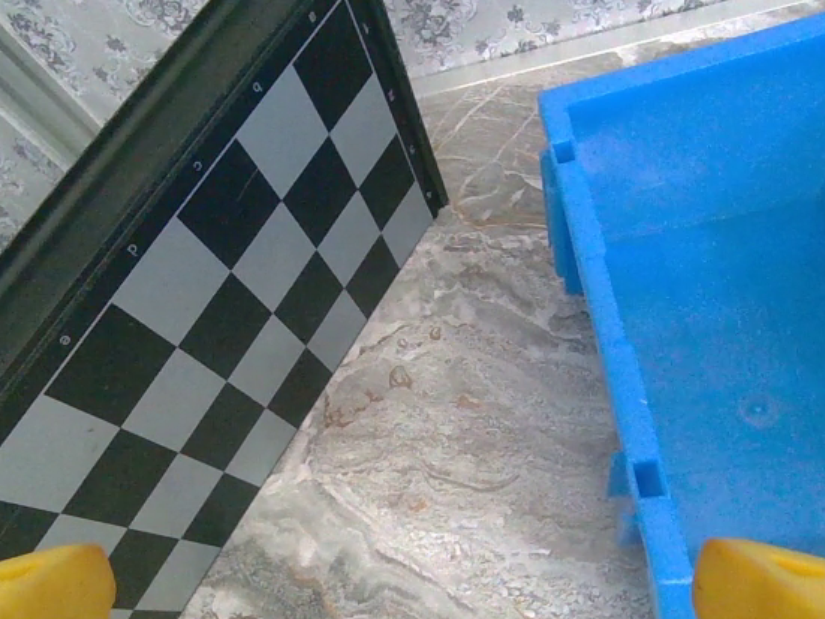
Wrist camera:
**Question:** Find the offset of the blue bin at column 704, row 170 from the fingertip point, expressed in the gripper frame. Answer in a sentence.
**Answer:** You'd move 0.151 m right, 0.030 m up and 0.233 m forward.

**Question:** Measure how far the checkerboard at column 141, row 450 is from the gripper's fingertips. Tell me briefly.
**Answer:** My estimate: 0.194 m.

